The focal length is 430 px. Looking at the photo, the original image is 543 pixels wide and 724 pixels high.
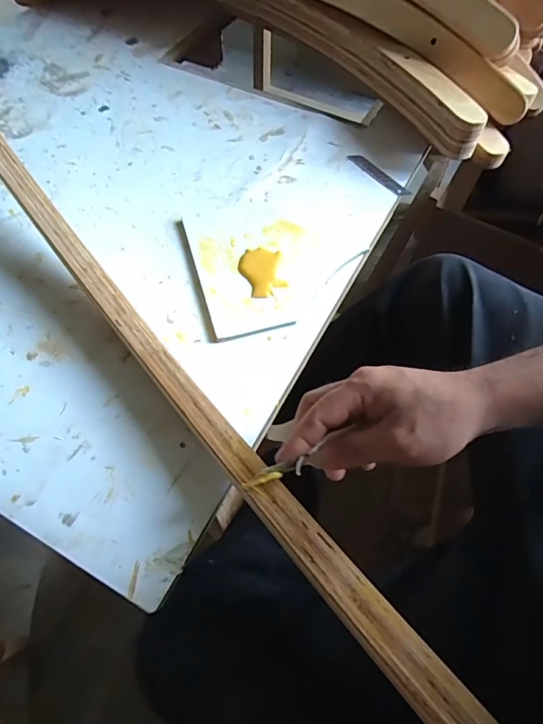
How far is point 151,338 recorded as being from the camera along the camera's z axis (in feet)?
1.295

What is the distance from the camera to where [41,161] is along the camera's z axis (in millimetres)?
586

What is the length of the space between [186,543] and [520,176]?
0.998m

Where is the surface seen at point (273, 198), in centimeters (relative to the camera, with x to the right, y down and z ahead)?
(0.2, -20.6, 54.6)

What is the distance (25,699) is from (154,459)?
0.864 metres

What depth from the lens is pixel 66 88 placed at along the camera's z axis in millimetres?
676

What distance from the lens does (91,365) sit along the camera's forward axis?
428 mm

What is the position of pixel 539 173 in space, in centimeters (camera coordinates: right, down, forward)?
(57.0, -40.1, 92.0)

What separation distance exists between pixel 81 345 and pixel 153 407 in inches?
4.27

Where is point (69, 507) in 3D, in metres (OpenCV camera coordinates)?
(-0.169, 0.121, 0.362)

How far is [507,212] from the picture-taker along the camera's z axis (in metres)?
1.008

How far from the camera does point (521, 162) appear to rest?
2.981 ft

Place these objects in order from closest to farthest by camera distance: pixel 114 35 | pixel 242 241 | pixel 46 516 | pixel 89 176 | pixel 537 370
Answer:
pixel 537 370 < pixel 46 516 < pixel 242 241 < pixel 89 176 < pixel 114 35

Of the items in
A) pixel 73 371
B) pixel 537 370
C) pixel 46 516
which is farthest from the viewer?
pixel 73 371

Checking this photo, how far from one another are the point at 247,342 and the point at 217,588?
0.227 m

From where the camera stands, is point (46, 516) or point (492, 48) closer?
point (46, 516)

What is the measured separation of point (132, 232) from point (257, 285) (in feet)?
0.579

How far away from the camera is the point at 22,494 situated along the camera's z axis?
1.205ft

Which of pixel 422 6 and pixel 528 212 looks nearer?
pixel 422 6

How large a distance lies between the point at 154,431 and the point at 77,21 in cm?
82.5

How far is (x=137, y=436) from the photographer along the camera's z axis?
39.3 centimetres

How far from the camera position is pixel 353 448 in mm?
286

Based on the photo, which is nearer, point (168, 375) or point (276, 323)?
point (168, 375)
